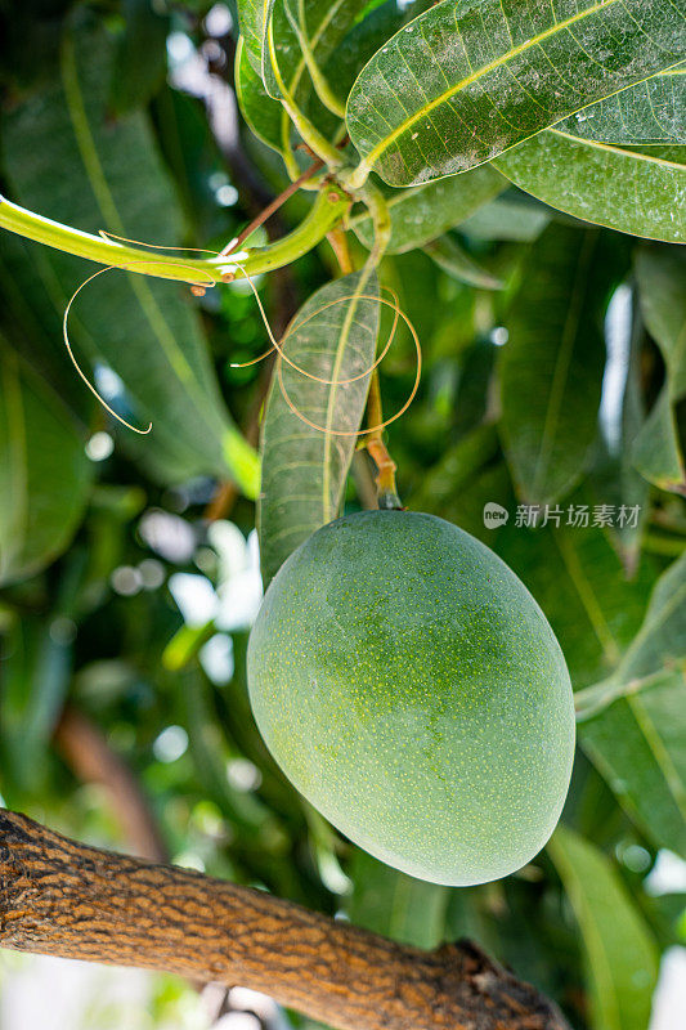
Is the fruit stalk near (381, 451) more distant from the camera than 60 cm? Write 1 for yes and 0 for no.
0
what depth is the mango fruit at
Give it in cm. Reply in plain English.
I'd estimate 29.5 cm.
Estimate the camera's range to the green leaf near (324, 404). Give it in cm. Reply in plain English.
Its depth is about 35.6 cm.
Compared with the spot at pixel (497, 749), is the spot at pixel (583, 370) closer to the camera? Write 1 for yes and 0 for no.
0
